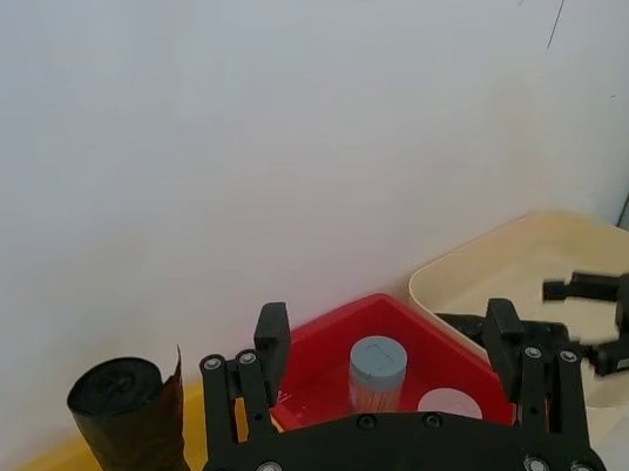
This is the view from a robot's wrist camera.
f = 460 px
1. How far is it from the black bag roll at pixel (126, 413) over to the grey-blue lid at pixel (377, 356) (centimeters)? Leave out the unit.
21.8
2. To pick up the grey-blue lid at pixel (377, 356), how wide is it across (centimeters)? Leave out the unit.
4.8
